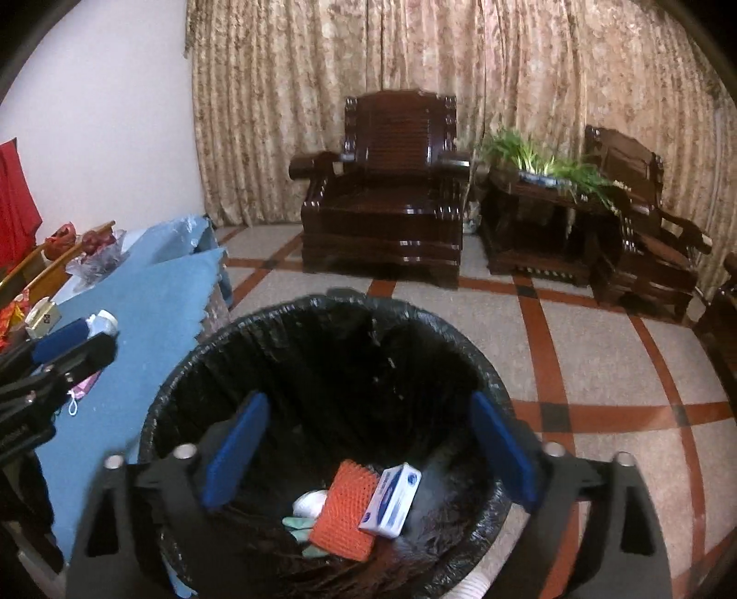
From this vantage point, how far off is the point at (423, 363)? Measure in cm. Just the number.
29.9

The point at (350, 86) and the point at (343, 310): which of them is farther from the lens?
point at (350, 86)

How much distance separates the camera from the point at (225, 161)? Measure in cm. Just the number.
199.7

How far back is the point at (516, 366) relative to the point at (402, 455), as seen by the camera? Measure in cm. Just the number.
52.8

